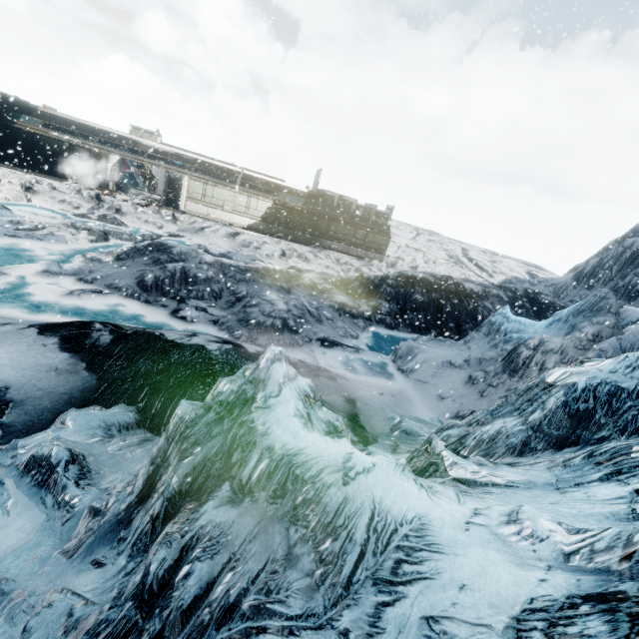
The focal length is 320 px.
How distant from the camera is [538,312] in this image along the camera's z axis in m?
21.4

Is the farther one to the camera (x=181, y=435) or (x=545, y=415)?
(x=545, y=415)

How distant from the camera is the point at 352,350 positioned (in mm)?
12055

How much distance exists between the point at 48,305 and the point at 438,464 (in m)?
11.5

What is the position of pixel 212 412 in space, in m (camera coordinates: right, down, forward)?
(-0.86, 0.75, 2.57)

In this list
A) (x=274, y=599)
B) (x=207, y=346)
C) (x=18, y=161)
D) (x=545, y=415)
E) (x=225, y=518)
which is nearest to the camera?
(x=274, y=599)

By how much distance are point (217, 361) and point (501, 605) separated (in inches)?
245

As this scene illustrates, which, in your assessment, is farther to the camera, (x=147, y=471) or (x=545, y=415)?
(x=545, y=415)

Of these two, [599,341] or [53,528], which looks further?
[599,341]

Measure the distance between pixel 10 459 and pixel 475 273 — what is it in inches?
1777

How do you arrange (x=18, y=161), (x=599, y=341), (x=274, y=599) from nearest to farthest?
(x=274, y=599), (x=599, y=341), (x=18, y=161)

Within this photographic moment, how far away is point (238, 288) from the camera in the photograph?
12875mm

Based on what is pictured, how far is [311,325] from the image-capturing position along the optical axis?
1253 centimetres

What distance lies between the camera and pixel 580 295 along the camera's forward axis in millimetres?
26859

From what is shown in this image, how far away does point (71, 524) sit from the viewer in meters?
3.10

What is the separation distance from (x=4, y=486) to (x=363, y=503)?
14.8ft

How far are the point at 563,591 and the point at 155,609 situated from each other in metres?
1.96

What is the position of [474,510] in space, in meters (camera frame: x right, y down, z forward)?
(0.88, 1.08, 1.81)

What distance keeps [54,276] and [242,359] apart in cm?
852

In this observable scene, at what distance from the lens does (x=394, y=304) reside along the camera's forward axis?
57.2 feet

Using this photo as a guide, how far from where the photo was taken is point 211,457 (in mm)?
2346

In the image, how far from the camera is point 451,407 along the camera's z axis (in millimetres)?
9773

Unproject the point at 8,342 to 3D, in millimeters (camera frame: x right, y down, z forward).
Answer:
(-6297, 475, 6469)
